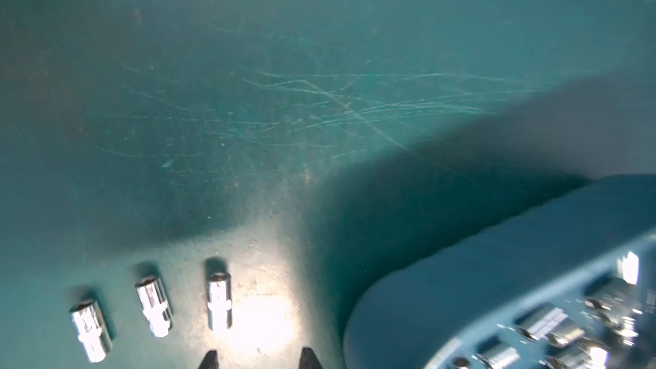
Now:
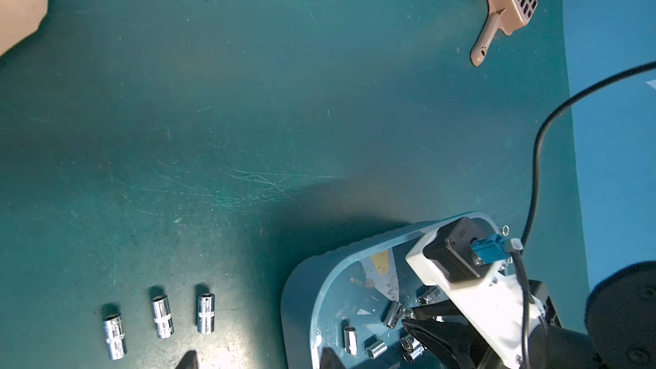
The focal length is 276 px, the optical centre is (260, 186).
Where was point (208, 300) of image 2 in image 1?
[220, 285]
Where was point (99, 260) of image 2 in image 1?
[57, 226]
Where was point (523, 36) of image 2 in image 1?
out of view
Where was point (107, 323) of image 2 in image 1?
[75, 315]
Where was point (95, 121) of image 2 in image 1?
[9, 2]
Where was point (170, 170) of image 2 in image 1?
[146, 81]
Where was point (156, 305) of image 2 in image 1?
[142, 291]
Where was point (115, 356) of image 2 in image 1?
[93, 359]
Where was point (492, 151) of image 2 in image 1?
out of view
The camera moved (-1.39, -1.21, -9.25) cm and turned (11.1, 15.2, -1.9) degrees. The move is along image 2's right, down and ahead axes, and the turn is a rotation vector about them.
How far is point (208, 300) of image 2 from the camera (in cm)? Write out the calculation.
In image 1: (220, 285)
Lens distortion: small, but non-square pixels can throw off triangulation
Estimated depth ≈ 20.4 cm
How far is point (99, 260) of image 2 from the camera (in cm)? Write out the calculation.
In image 1: (57, 226)
Lens distortion: small
With the camera's turn undone = (57, 226) rotated by (-11.1, -15.2, 1.9) degrees = (-109, 294)
Disparity in x = -109 - 99 = -208 px
Pixels from centre = -109 - 260 = -369 px
Depth = (focal length * move right - pixels from centre * move ahead) / disparity = (276 * (-1.39) - (-369) * (-9.25)) / (-208) = (-383.64 - 3413.25) / (-208) = -3796.89 / (-208) = 18.3 cm
